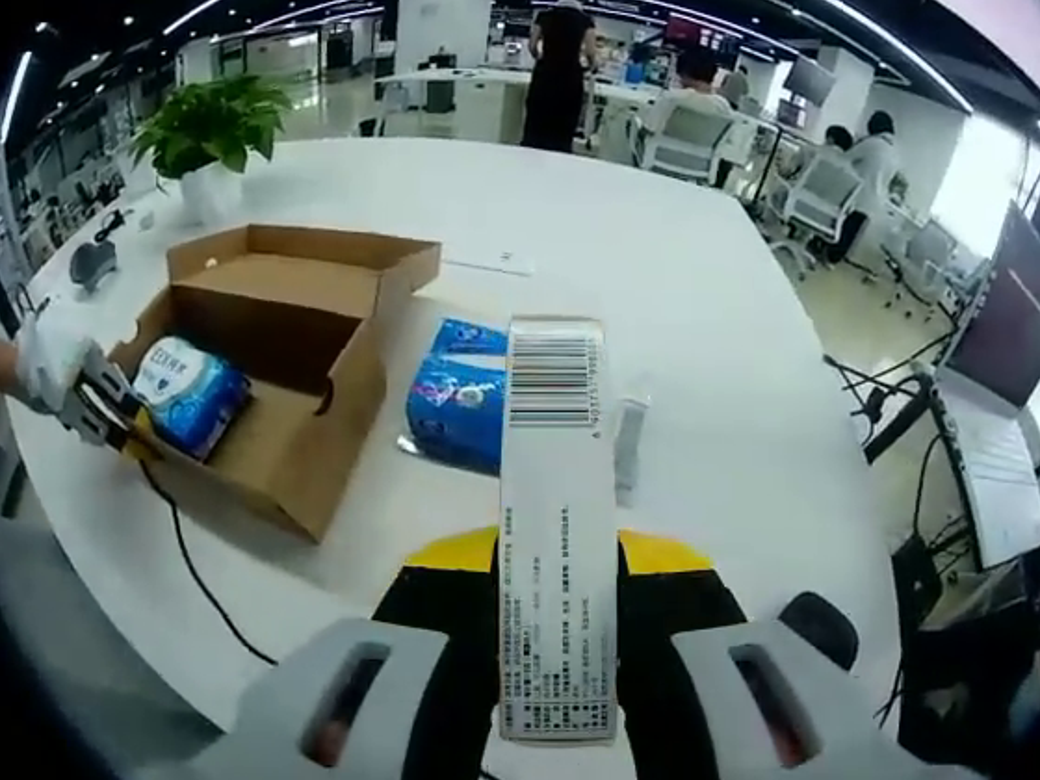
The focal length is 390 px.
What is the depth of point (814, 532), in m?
0.28
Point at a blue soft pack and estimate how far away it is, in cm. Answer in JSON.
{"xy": [461, 409], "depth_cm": 26.9}
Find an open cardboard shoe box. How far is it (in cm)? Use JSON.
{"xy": [275, 368], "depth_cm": 31.8}
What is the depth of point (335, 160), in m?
0.79
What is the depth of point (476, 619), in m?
0.07
